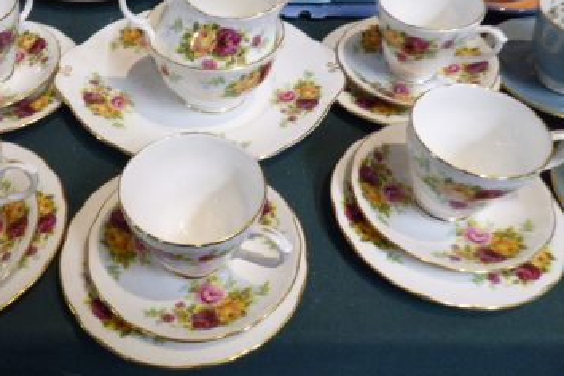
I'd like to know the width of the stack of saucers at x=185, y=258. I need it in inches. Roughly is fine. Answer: 6 in.
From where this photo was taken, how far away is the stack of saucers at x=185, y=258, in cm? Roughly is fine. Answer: 50 cm.
